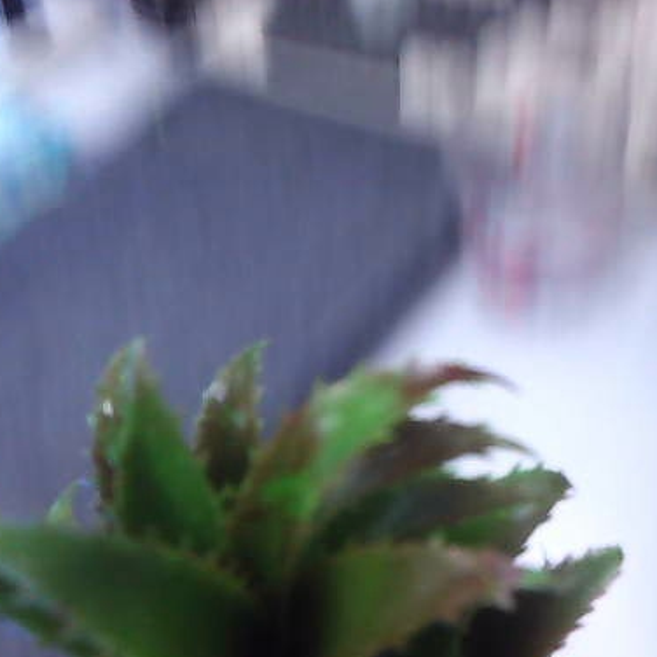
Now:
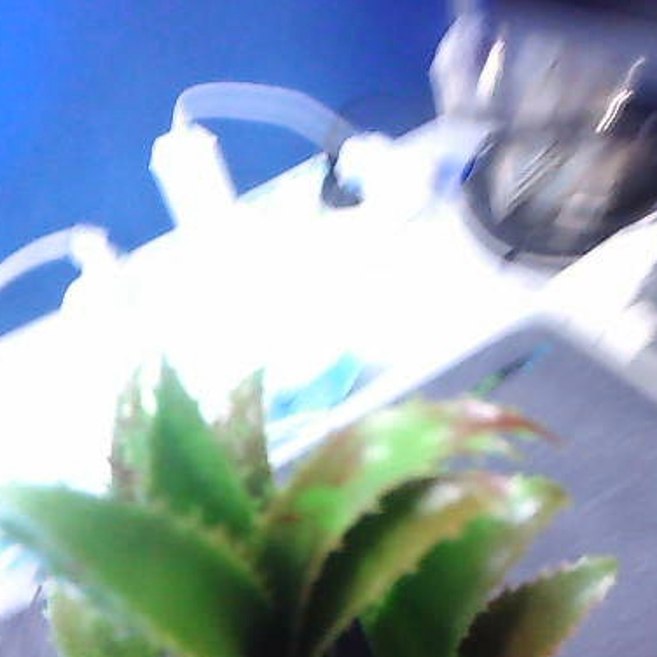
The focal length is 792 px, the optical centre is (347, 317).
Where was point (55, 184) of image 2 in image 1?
out of view
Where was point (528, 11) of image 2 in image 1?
out of view
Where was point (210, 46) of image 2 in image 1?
out of view
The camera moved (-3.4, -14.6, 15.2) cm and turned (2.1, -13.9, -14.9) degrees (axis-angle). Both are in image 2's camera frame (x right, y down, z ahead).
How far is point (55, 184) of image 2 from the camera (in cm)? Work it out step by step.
Match in image 1: out of view, so can't triangulate
Depth ≈ 55.8 cm
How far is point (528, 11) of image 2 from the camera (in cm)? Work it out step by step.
Match in image 1: out of view, so can't triangulate
Depth ≈ 39.1 cm
